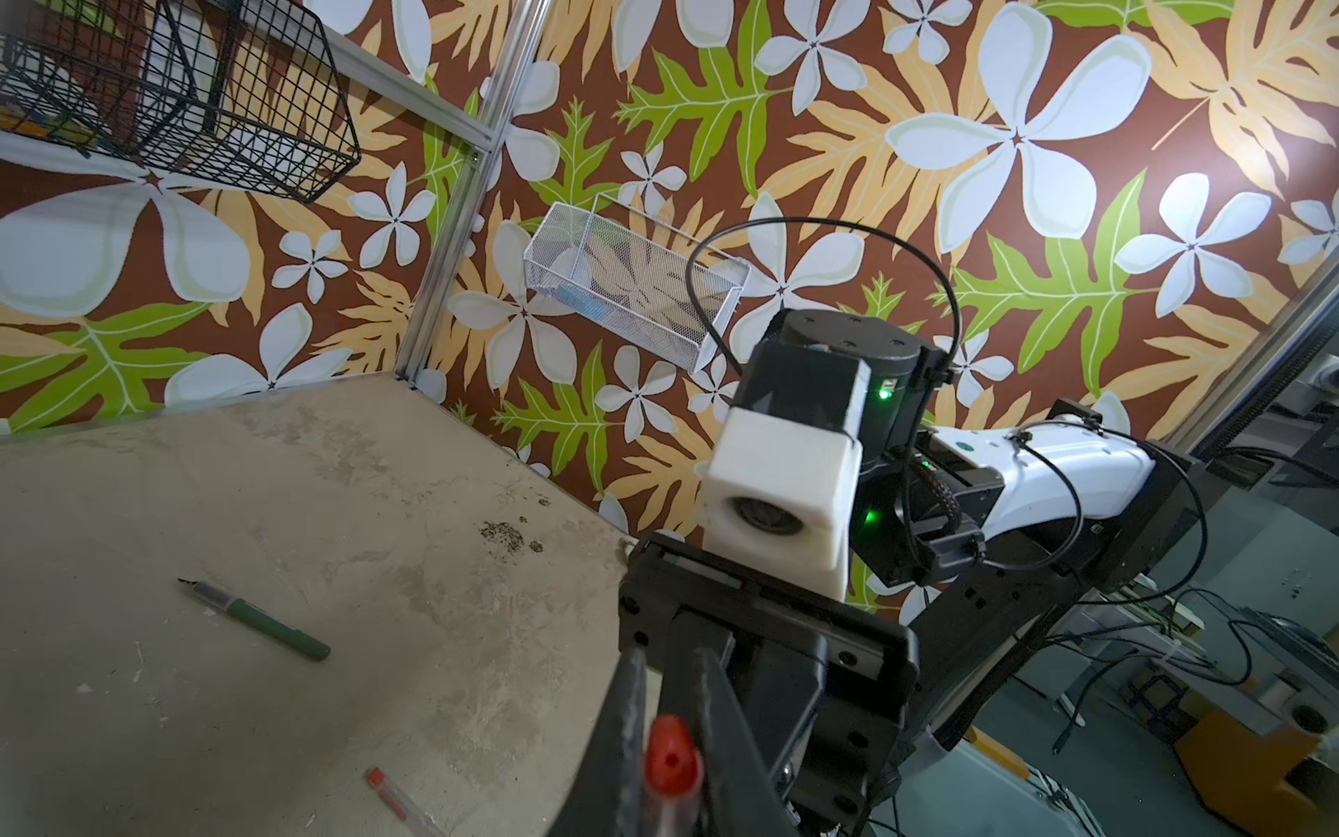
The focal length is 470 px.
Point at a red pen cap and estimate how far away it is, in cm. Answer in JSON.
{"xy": [674, 752], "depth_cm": 6.8}
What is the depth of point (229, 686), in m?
0.326
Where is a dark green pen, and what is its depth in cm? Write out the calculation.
Location: (268, 630)
Edge pixels: (178, 579), (328, 656)
Size in the image = √((328 - 178)² + (656 - 579)²) = 169 px
Real size ≈ 13.0 cm
Distance from the camera = focal length · real size / size in the image = 470 · 13.0 / 169 = 36.2 cm
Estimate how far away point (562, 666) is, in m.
0.478
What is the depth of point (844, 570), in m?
0.147
